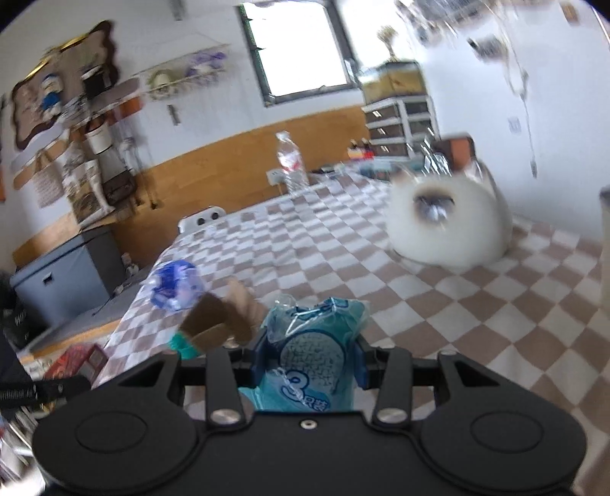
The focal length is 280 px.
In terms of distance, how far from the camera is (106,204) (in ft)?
4.139

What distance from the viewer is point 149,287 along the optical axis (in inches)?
16.19

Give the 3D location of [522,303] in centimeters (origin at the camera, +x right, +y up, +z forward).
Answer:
(19.5, -3.5, 20.9)

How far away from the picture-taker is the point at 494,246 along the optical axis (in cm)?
27.4

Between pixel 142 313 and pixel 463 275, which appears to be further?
pixel 142 313

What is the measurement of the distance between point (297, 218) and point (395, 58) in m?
1.040

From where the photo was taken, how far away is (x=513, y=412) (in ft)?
0.158

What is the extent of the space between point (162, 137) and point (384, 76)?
1.208 m

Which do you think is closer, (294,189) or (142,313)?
(142,313)

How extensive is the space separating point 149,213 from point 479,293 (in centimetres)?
165.6

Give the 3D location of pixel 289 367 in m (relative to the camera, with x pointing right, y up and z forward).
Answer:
(-0.010, -0.044, 0.116)

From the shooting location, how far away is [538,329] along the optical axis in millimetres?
175

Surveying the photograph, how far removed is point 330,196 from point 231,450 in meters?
0.781

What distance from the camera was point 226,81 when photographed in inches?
51.96

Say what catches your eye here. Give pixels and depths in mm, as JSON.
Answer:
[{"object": "crumpled teal plastic packet", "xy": [311, 355], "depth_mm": 117}]

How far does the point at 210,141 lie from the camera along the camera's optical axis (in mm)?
1417

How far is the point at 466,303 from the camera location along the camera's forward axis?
0.240 m

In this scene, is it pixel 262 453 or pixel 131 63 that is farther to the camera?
pixel 131 63
